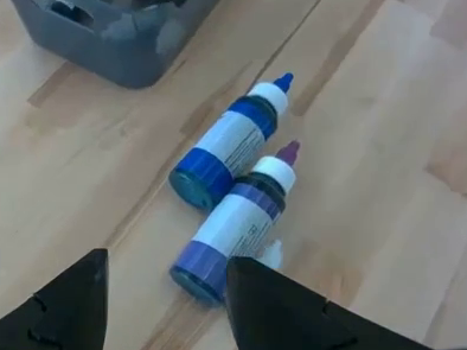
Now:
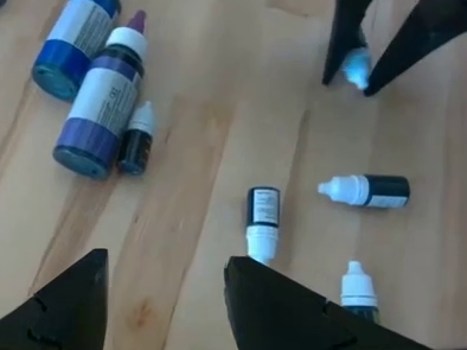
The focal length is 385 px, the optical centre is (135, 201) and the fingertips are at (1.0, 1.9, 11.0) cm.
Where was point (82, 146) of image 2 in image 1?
[203, 277]
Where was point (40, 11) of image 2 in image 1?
[189, 101]
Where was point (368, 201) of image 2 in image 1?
out of view
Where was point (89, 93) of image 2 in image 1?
[223, 220]
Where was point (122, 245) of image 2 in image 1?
out of view
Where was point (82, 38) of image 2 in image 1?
[231, 157]
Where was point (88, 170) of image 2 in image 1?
[199, 294]
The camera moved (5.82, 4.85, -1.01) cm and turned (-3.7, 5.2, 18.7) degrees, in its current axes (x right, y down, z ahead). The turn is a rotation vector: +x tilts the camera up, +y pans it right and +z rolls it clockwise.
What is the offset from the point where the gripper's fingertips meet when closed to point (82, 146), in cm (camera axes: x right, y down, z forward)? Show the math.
In image 1: (203, 277)
Lens distortion: small
Without the rotation = (203, 277) rotated by (3.7, -5.2, -18.7) degrees = (184, 231)
Shift in x = 184 - 82 = 102 px
Pixels from centre = 184 - 135 = 49 px
Depth = (focal length · move right - pixels from centre · move ahead) / shift = (385 · 5.82 - 49 · (-1.01)) / 102 = (2240.7 - (-49.49)) / 102 = 2290.19 / 102 = 22.5 cm
Right of the camera = (x - centre x) · depth / focal length = (82 - 135) · 22.5 / 385 = -3.1 cm
Down from the camera = (y - centre y) · depth / focal length = (146 - 201) · 22.5 / 385 = -3.2 cm
From the fingertips = (right, down, depth) - fingertips = (-3.1, -3.2, 22.5) - (1.0, 1.9, 11.0) = (-4.1, -5.1, 11.5) cm
Would the fingertips close on that exact spot? no
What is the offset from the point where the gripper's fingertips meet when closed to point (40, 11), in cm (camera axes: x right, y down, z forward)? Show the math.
In image 1: (189, 101)
Lens distortion: small
Without the rotation = (189, 101) rotated by (3.7, -5.2, -18.7) degrees = (116, 68)
Shift in x = 116 - 40 = 76 px
Pixels from centre = 116 - 135 = -19 px
Depth = (focal length · move right - pixels from centre · move ahead) / shift = (385 · 5.82 - (-19) · (-1.01)) / 76 = (2240.7 - 19.19) / 76 = 2221.51 / 76 = 29.2 cm
Right of the camera ≈ -7.2 cm
Down from the camera ≈ -14.6 cm
From the fingertips = (right, down, depth) - fingertips = (-7.2, -14.6, 29.2) - (1.0, 1.9, 11.0) = (-8.2, -16.5, 18.2) cm
Would the fingertips close on that exact spot? no
